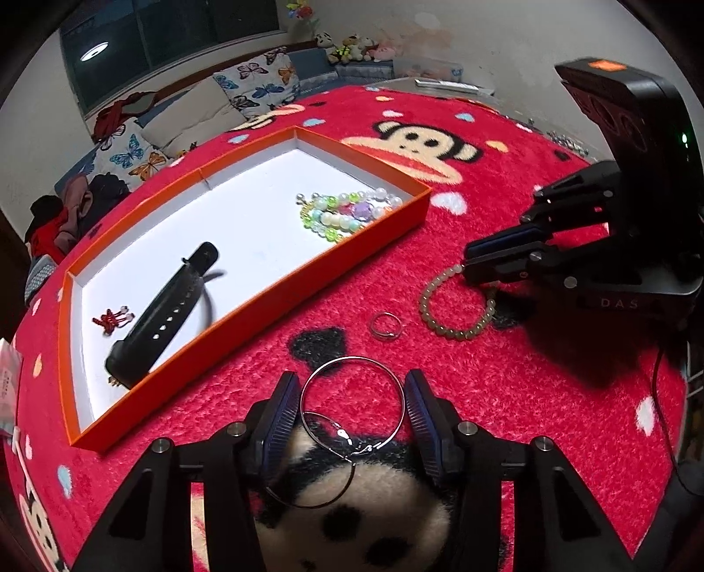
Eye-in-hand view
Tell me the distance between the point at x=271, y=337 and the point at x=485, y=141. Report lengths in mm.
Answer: about 342 mm
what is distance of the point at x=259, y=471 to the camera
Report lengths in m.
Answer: about 0.065 m
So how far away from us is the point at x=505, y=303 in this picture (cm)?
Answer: about 15.0 cm
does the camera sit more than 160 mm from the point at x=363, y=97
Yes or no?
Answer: yes
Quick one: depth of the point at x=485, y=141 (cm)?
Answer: about 27.2 cm
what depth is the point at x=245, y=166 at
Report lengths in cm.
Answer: about 24.6 cm
